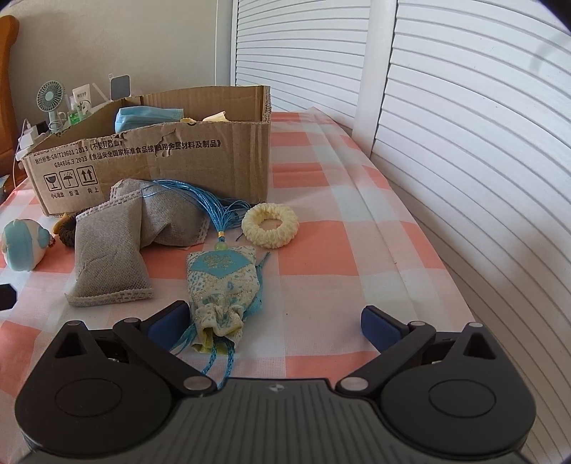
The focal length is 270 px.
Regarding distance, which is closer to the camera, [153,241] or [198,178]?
[153,241]

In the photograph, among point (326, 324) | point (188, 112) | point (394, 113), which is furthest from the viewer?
point (188, 112)

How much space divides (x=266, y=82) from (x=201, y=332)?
2.494ft

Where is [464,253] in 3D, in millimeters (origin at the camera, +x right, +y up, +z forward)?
(238, -12, 282)

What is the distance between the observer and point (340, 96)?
0.448m

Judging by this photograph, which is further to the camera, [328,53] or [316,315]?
[328,53]

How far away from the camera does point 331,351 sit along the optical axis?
0.132 m

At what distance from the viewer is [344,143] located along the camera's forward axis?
0.352 meters

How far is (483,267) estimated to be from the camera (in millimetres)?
259

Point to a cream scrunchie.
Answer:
[270,225]

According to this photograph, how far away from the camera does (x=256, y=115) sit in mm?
390

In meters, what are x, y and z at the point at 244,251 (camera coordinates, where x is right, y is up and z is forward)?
(-0.021, -0.004, 0.166)

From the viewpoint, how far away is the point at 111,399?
0.047 metres

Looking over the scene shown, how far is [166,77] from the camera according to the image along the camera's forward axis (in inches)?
31.33

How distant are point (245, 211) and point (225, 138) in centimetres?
6.1

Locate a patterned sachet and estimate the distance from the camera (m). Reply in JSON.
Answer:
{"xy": [223, 286], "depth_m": 0.140}

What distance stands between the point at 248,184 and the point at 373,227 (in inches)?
4.24

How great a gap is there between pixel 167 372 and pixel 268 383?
28 mm

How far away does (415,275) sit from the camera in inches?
6.82
